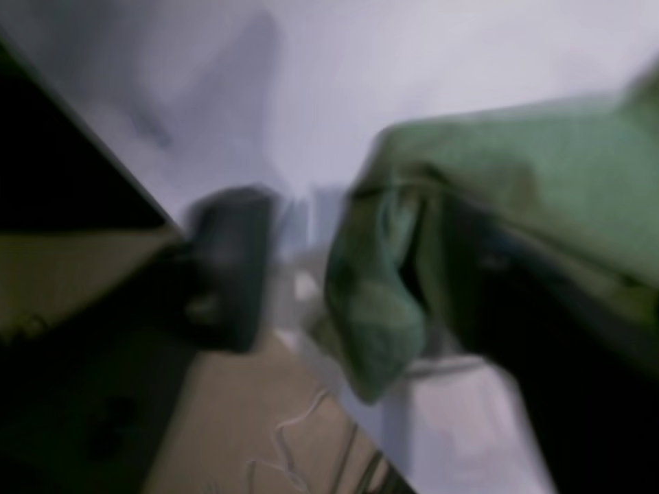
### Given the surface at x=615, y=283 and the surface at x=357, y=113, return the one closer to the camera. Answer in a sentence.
The surface at x=615, y=283 is in front.

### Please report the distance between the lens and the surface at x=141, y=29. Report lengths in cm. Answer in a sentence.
The camera is 27.8 centimetres from the surface at x=141, y=29.

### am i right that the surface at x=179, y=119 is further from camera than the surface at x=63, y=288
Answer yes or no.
No

